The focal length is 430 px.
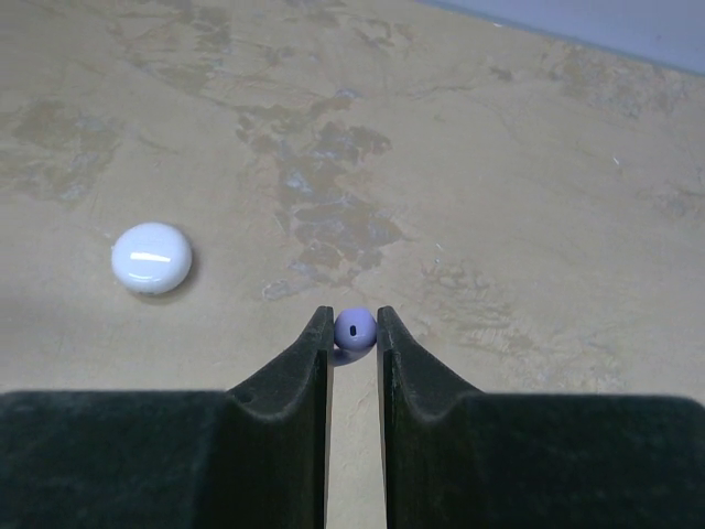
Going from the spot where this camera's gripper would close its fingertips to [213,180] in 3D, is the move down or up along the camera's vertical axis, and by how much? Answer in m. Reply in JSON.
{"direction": "up", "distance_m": 0.084}

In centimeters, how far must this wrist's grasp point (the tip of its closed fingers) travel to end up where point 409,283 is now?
17.8

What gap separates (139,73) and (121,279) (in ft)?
0.614

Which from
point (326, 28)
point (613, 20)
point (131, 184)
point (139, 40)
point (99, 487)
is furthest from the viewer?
point (613, 20)

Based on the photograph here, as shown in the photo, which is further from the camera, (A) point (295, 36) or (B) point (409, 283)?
(A) point (295, 36)

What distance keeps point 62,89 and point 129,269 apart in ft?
0.577

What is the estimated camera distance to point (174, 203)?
0.316 m

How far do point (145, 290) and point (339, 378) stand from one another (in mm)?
139

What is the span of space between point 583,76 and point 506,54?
0.084 metres

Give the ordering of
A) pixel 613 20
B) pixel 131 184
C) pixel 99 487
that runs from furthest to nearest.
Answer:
1. pixel 613 20
2. pixel 131 184
3. pixel 99 487

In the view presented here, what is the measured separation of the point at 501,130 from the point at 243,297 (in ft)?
0.895

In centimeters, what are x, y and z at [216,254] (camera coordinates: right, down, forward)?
(-10.2, -1.2, 30.7)

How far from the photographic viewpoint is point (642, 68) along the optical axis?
460 millimetres

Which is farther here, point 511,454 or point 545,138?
point 545,138

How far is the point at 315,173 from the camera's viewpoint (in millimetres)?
345

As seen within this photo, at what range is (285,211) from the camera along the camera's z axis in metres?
0.329

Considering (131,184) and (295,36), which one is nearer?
(131,184)

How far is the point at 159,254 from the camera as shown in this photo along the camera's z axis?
0.917 ft

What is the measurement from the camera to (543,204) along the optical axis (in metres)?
0.371

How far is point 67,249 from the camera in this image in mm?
291

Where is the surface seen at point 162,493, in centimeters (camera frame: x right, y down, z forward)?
(-1.4, 1.6, 3.0)

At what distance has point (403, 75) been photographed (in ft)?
1.308

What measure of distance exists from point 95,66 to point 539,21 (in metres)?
0.434

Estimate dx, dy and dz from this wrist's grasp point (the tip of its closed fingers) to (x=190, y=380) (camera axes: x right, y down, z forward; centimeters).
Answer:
(-10.7, 5.5, 12.5)

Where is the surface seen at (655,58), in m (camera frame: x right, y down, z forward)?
(0.330, -0.235, 0.475)

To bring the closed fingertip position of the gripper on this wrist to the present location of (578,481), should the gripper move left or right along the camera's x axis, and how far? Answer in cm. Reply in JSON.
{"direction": "right", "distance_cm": 1.7}

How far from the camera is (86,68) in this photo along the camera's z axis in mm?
345
